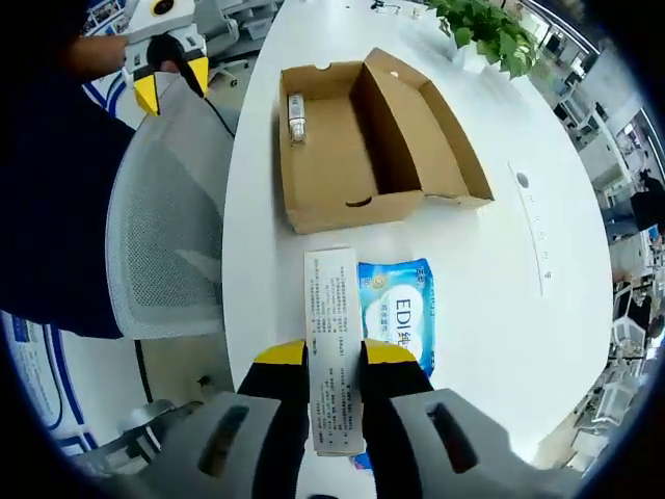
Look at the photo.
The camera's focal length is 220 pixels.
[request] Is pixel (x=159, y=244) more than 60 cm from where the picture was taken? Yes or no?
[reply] No
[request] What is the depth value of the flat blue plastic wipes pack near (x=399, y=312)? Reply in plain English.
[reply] 24.7 cm from the camera.
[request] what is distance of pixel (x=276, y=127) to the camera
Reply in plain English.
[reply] It's 36.3 cm away.
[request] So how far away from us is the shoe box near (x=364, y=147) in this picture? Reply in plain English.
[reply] About 34.4 cm from the camera.
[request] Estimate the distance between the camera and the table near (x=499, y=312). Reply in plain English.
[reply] It's about 27.4 cm away.
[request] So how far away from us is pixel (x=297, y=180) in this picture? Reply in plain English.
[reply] 32.9 cm, roughly.
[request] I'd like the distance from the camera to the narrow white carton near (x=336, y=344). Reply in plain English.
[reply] About 10.1 cm.
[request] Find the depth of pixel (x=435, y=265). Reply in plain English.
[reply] That's 29.6 cm.
